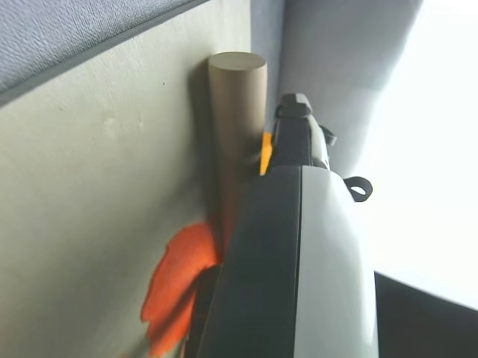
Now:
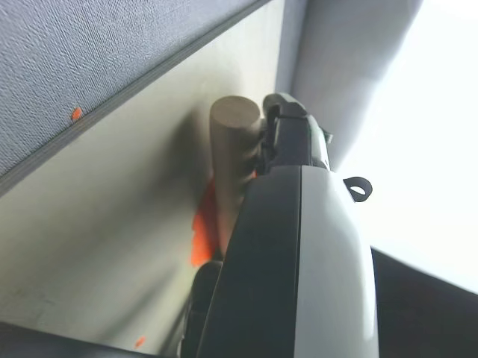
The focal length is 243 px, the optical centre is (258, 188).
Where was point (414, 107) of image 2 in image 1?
[424, 117]
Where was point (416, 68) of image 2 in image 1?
[424, 72]
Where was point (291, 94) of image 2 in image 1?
hidden
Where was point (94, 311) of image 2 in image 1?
out of view
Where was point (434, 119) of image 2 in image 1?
[449, 130]
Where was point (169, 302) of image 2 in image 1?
out of view
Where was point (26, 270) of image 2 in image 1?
out of view
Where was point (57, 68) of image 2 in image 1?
out of view
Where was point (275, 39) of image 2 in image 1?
[244, 48]
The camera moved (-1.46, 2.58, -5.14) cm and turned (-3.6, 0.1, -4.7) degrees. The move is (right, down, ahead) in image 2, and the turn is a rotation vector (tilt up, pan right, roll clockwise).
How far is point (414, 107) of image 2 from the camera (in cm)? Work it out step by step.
Match in image 1: (424, 117)
Lens distortion: too large to triangulate
Estimated depth ≈ 28.7 cm
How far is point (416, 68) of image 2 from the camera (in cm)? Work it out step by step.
Match in image 1: (424, 72)
Lens distortion: too large to triangulate
Estimated depth ≈ 25.6 cm
